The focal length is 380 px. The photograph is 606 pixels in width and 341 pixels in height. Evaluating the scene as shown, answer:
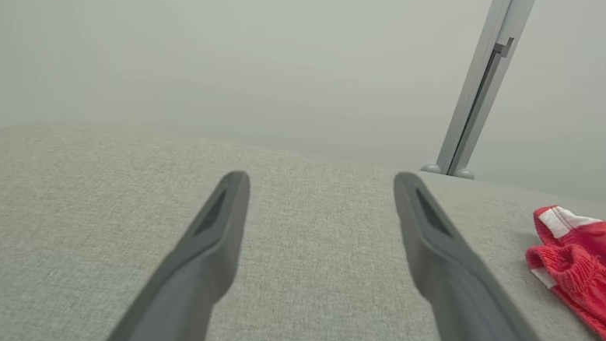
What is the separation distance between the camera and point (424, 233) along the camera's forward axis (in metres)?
0.081

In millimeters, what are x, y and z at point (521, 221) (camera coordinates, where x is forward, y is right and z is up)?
(371, 221, -52)

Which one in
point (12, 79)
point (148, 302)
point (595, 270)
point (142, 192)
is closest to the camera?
point (148, 302)

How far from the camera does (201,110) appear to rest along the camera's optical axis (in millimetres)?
760

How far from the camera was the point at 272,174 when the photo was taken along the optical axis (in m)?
0.400

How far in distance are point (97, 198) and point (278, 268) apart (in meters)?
0.165

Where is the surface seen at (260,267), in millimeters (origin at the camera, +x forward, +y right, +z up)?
(273, -30, -68)

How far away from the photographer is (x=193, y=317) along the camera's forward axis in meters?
0.071

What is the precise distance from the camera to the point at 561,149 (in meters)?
0.717

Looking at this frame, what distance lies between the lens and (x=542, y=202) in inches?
16.81

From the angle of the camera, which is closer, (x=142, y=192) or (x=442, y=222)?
(x=442, y=222)

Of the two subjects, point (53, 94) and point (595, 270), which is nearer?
point (595, 270)

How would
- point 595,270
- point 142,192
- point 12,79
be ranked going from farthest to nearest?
point 12,79 > point 142,192 > point 595,270

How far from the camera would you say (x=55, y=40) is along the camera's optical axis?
727mm

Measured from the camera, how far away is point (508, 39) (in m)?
0.635

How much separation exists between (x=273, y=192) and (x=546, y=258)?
23.3cm

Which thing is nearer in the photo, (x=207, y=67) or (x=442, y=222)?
(x=442, y=222)

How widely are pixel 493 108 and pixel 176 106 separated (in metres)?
0.614

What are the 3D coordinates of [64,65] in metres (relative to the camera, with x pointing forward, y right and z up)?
(0.750, -0.456, 0.201)

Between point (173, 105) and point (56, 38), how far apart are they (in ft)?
0.787

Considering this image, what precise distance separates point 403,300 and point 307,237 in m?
0.088

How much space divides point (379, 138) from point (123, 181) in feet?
1.662

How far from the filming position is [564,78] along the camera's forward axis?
2.139ft
